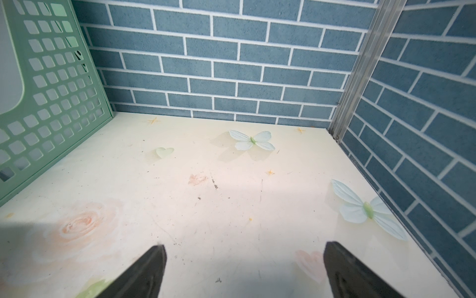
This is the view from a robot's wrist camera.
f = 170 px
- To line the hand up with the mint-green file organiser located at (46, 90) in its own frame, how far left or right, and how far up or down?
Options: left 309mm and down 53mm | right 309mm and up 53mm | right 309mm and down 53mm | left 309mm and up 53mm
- left 309mm and up 53mm
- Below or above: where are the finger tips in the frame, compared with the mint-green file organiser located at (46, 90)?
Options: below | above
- below
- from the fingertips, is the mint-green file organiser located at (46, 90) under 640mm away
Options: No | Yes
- Yes
